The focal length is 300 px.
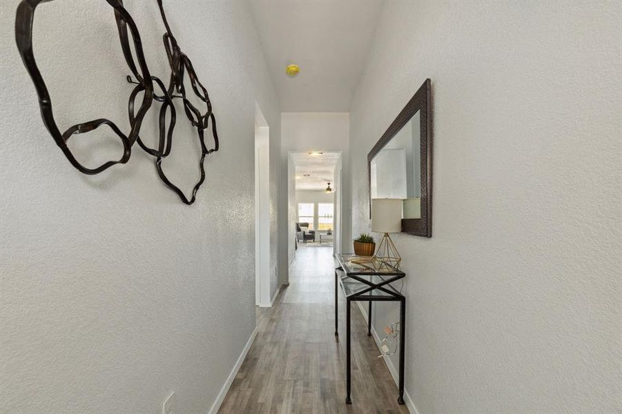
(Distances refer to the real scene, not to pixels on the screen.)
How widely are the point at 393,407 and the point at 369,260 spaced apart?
0.89 metres

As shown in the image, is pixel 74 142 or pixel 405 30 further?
pixel 405 30

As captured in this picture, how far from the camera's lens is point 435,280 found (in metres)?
1.39

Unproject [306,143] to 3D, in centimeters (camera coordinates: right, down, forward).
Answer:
(-6, -99, 468)

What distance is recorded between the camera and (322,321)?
3152mm

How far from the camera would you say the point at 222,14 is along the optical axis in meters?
1.81

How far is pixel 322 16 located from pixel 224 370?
274cm

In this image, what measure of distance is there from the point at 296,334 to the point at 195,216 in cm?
186

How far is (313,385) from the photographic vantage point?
2006 mm

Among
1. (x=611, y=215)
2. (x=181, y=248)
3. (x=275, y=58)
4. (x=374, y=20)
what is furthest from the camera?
(x=275, y=58)

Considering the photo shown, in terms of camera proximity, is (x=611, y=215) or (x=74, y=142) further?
(x=74, y=142)

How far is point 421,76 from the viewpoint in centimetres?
158

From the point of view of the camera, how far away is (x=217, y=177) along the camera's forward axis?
5.67 ft

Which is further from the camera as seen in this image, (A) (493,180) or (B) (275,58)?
(B) (275,58)

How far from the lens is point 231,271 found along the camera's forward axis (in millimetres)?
1979

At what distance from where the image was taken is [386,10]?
2.27 metres

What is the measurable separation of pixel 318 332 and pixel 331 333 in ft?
0.42

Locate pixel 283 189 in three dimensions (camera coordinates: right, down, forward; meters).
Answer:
(-0.44, -0.28, 4.71)

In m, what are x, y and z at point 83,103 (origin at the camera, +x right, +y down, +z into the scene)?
(-0.57, -0.26, 0.75)

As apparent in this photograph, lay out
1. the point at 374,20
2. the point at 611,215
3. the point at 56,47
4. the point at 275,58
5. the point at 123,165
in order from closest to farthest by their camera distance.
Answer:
the point at 611,215, the point at 56,47, the point at 123,165, the point at 374,20, the point at 275,58

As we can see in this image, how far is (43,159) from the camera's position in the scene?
639mm

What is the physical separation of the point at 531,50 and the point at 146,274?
1324 millimetres

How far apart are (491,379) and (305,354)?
1738 mm
